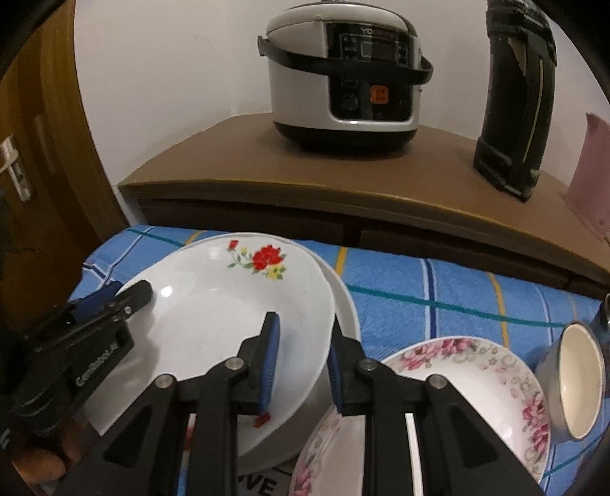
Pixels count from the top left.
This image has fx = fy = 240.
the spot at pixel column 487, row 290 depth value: 16.3 centimeters
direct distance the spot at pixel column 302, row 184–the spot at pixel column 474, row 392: 22.5 centimeters
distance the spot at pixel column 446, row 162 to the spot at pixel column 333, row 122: 17.8 centimeters
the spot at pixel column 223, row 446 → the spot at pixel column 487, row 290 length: 23.0 centimeters
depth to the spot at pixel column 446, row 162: 26.1 centimeters
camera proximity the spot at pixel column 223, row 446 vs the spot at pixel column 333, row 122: the spot at pixel column 223, row 446
